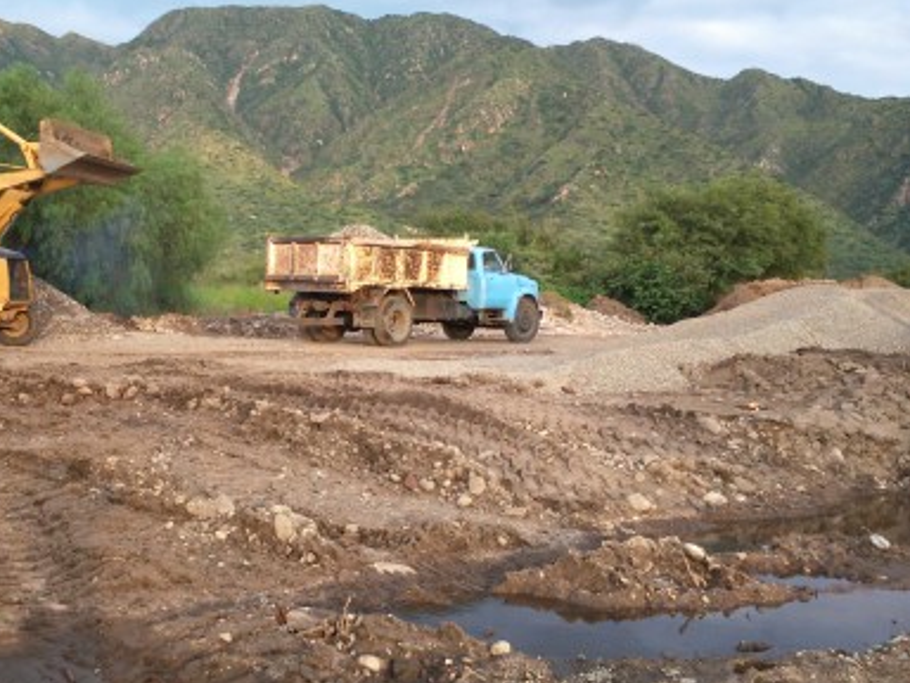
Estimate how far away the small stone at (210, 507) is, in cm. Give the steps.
Endpoints: (185, 509), (235, 506)
Real size ~ 36.6 cm
Size in pixels = sqrt((235 - 185)**2 + (509 - 506)**2) = 50 px
Focal length ~ 1170 px
Distance from the camera = focal length * real size / size in pixels = 1170 * 36.6 / 50 = 856.4 cm
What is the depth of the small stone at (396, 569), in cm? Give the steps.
Endpoints: (371, 567), (414, 570)
Real size ~ 30.5 cm
Size in pixels = sqrt((414 - 371)**2 + (570 - 567)**2) = 43 px
Distance from the camera = focal length * real size / size in pixels = 1170 * 30.5 / 43 = 829.9 cm
